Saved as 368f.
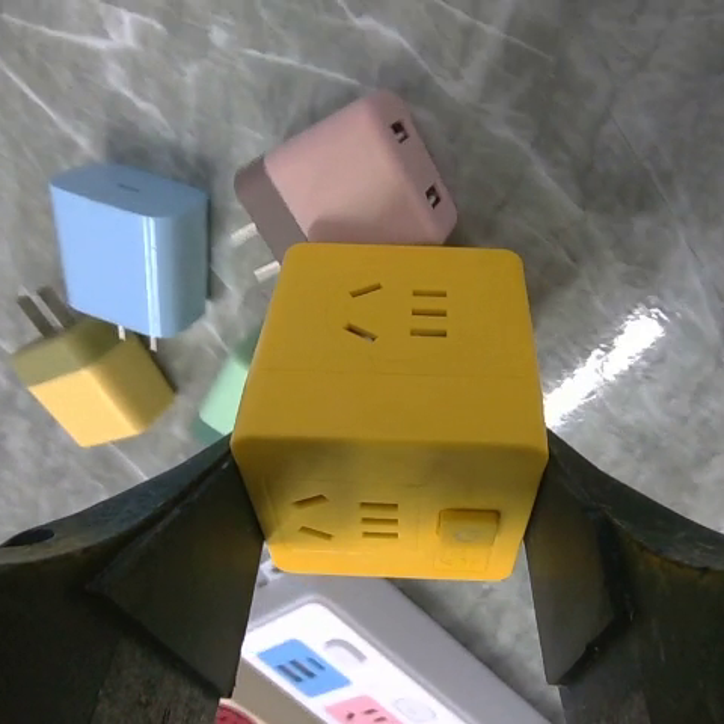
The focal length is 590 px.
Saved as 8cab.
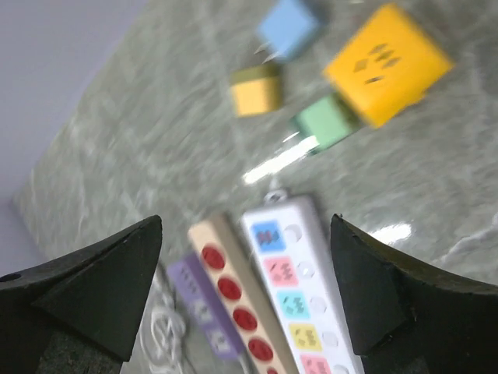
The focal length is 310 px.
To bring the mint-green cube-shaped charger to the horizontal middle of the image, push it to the left.
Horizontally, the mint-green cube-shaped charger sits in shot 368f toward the left.
